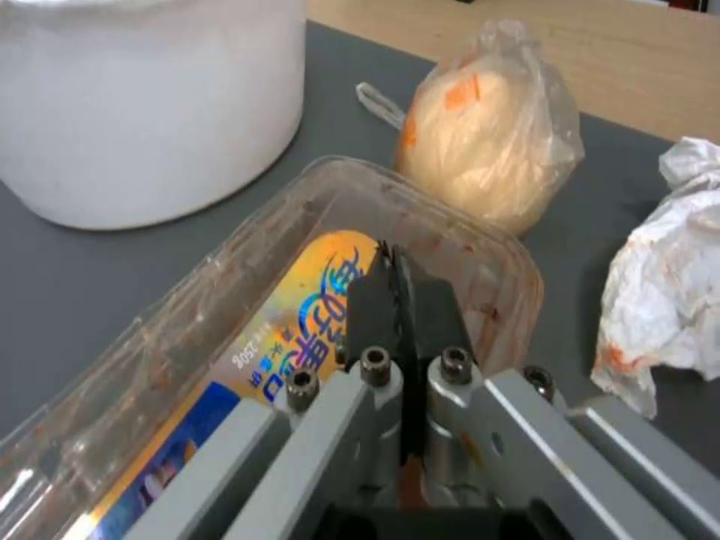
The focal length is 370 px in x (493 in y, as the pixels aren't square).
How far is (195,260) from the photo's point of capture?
0.19 meters

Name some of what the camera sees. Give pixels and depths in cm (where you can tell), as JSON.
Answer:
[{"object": "clear plastic tray", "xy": [224, 316]}, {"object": "small clear bag", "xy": [480, 142]}, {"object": "crumpled tissue", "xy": [667, 284], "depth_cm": 14.1}]

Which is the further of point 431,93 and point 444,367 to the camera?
point 431,93

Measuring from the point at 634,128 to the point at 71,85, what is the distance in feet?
1.08

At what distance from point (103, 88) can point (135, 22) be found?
2.6 centimetres

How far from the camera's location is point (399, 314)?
4.49 inches

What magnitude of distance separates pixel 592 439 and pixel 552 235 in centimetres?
13.7

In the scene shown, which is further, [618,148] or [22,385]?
[618,148]

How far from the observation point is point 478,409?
8.3 cm

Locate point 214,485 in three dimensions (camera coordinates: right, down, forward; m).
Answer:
(-0.025, 0.028, 0.063)

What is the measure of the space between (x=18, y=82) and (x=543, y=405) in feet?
0.69

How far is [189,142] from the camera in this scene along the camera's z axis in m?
0.19

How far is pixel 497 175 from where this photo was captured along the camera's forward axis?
162mm

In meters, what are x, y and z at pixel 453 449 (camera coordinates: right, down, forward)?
(0.023, 0.034, 0.091)

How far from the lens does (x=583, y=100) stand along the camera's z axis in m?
0.29

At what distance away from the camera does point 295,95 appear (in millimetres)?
243

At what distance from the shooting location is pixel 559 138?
0.545 feet

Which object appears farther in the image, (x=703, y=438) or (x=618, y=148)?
(x=618, y=148)
